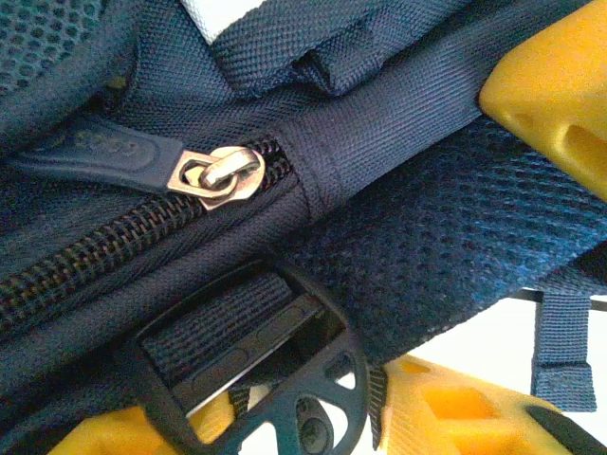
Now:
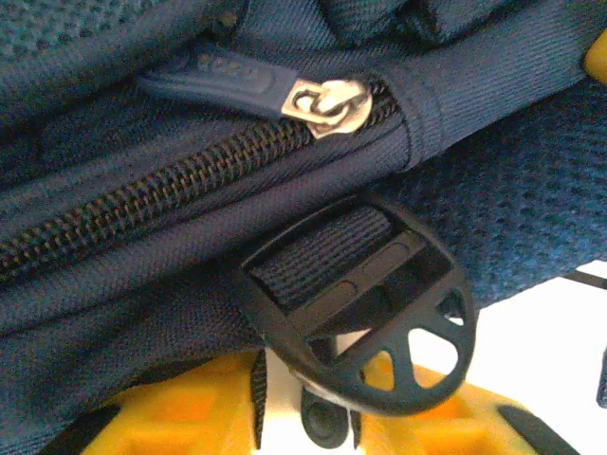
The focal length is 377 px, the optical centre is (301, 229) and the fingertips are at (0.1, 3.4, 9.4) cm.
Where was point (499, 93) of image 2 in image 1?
[394, 141]
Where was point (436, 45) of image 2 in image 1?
[333, 96]
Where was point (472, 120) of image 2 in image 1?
[371, 170]
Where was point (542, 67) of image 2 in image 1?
[435, 111]
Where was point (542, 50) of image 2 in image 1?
[434, 95]
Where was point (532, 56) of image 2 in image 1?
[425, 101]
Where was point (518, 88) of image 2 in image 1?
[413, 134]
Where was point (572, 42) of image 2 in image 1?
[463, 83]
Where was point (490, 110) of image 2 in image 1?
[388, 158]
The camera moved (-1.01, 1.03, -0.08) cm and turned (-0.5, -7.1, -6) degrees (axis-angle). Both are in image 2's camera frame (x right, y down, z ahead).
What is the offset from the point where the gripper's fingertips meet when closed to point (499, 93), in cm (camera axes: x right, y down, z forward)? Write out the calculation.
Match in image 1: (394, 141)
Lens distortion: small
With the camera's turn undone = (394, 141) rotated by (0.5, 7.1, 6) degrees = (455, 147)
Parallax in y = 147 − 93 = 54 px
Pixels from centre = 147 − 229 = -82 px
Depth = (focal length × move down − pixels from centre × move ahead) / parallax = (377 × 1.03 − (-82) × (-0.08)) / 54 = (388.31 − 6.56) / 54 = 381.75 / 54 = 7.1 cm
Right of the camera = (x − centre x) × depth / focal length = (499 − 301) × 7.1 / 377 = 3.7 cm
Down from the camera = (y − centre y) × depth / focal length = (93 − 229) × 7.1 / 377 = -2.6 cm
From the fingertips = (right, down, depth) − fingertips = (3.7, -2.6, 7.1) − (0.1, 3.4, 9.4) = (3.6, -6.0, -2.3) cm
Would closing now pinch that exact spot? no
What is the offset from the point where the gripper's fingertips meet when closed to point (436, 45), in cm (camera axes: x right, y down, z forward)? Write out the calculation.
Match in image 1: (333, 96)
Lens distortion: small
With the camera's turn undone = (333, 96) rotated by (0.5, 7.1, 6) degrees = (395, 96)
Parallax in y = 96 − 45 = 51 px
Pixels from centre = 96 − 229 = -133 px
Depth = (focal length × move down − pixels from centre × move ahead) / parallax = (377 × 1.03 − (-133) × (-0.08)) / 51 = (388.31 − 10.64) / 51 = 377.67 / 51 = 7.4 cm
Right of the camera = (x − centre x) × depth / focal length = (436 − 301) × 7.4 / 377 = 2.6 cm
Down from the camera = (y − centre y) × depth / focal length = (45 − 229) × 7.4 / 377 = -3.6 cm
From the fingertips = (right, down, depth) − fingertips = (2.6, -3.6, 7.4) − (0.1, 3.4, 9.4) = (2.5, -7.0, -2.0) cm
Would closing now pinch that exact spot? no
